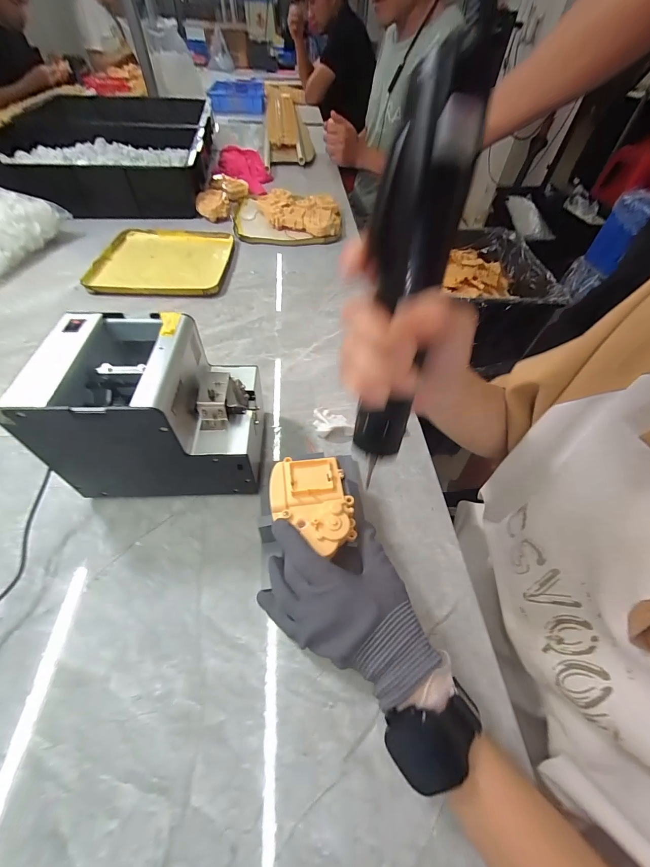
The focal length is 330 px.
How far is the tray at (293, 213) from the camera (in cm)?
76.6
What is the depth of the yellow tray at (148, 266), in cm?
65.6
